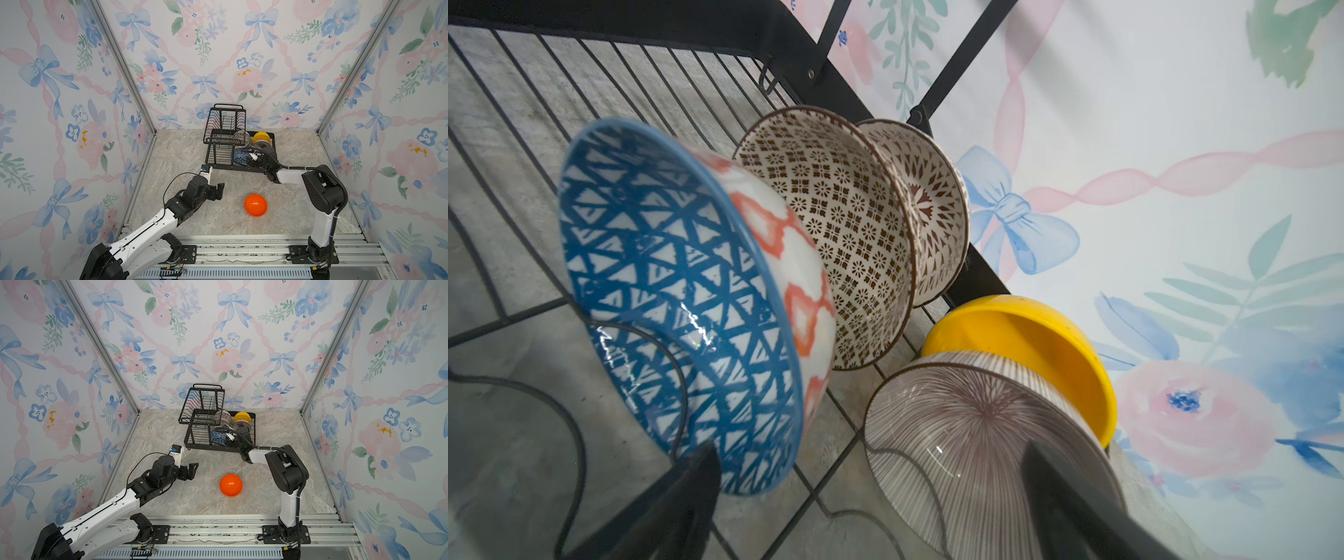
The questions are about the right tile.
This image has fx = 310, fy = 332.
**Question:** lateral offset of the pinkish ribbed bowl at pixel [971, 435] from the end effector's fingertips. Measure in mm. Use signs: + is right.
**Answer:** 61

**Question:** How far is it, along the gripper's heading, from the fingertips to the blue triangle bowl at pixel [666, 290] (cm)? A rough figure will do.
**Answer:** 7

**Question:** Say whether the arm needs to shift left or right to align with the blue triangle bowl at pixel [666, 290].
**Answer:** left

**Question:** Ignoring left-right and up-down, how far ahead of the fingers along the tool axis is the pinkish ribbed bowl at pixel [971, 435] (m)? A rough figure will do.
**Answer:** 0.07

